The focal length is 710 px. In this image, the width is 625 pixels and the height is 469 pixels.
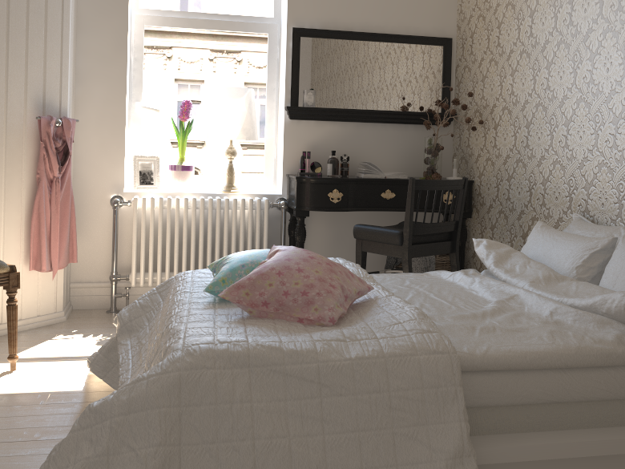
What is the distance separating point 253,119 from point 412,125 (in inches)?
40.6

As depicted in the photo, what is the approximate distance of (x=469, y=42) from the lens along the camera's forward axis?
14.2ft

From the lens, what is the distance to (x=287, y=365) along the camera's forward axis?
5.64 feet

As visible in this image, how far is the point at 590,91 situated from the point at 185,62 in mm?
2510

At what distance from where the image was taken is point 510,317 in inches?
85.8

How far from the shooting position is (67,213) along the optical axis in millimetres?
3882

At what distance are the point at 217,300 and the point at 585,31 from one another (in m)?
2.06

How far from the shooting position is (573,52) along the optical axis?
125 inches

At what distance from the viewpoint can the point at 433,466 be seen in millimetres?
1670

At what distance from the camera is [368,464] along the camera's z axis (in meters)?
1.67

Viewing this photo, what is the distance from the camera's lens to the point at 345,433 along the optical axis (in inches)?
66.4

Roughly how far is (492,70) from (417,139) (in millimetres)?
730

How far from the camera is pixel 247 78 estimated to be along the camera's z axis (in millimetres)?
4532

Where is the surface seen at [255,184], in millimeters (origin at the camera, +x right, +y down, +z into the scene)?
(-374, -326, 4618)

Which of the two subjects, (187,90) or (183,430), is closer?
(183,430)

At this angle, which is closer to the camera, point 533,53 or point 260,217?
point 533,53

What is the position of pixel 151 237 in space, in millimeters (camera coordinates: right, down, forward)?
(-928, 15, 4131)

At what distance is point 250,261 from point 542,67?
6.57ft

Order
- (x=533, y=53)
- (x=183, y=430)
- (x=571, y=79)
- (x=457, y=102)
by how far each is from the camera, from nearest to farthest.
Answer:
(x=183, y=430)
(x=571, y=79)
(x=533, y=53)
(x=457, y=102)

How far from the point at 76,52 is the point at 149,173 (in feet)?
2.71

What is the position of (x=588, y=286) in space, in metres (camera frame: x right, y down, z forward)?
(0.91, 0.17, 2.35)

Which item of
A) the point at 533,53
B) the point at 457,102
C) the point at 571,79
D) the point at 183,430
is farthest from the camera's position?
the point at 457,102
